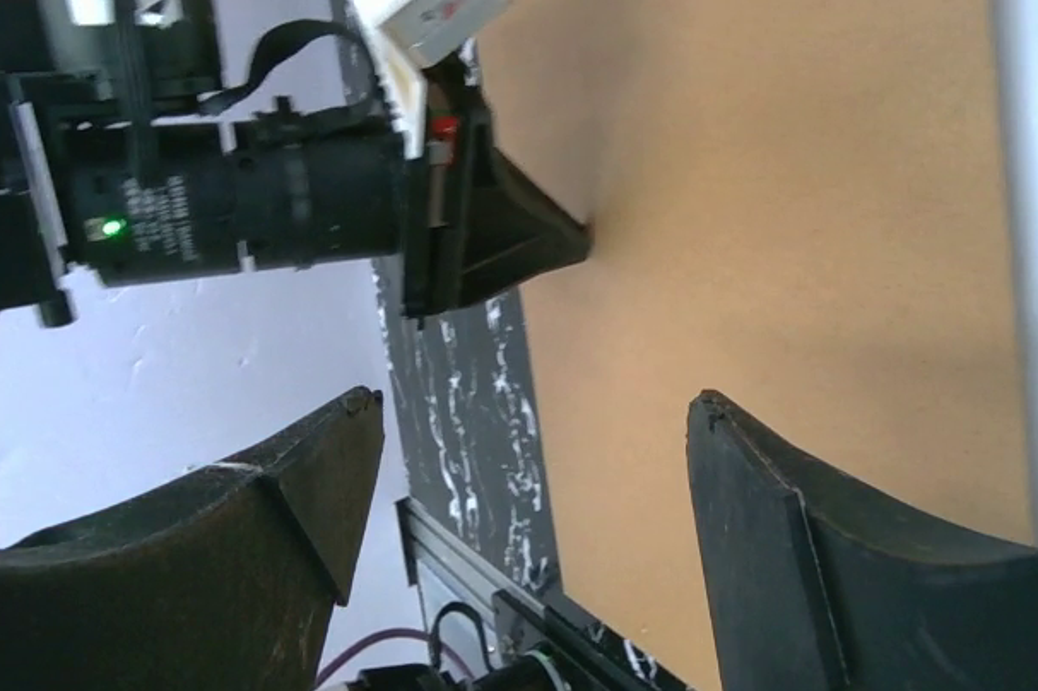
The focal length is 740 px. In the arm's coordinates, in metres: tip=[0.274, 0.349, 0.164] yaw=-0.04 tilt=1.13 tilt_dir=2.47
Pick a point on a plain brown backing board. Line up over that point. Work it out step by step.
Plain brown backing board: at (739, 47)
Where the gripper would land: (959, 300)
Gap right in the image: about -0.096 m
Gap up in the image: about 0.074 m
Image right, in the arm's axes = (cos(yaw), sin(yaw)) = (cos(-0.04), sin(-0.04)) = (0.999, -0.040)
Image up, in the arm's axes = (-sin(yaw), cos(yaw)) = (0.040, 0.999)
Move = gap right * image right + gap up * image up = -0.096 * (0.999, -0.040) + 0.074 * (0.040, 0.999) = (-0.093, 0.078) m
New position = tip + move = (0.274, 0.349) + (-0.093, 0.078) = (0.181, 0.427) m
Distance to move = sqrt((-0.093)^2 + 0.078^2) = 0.121 m
Lined up to begin with (within 0.02 m)? 0.121 >= 0.02, so no
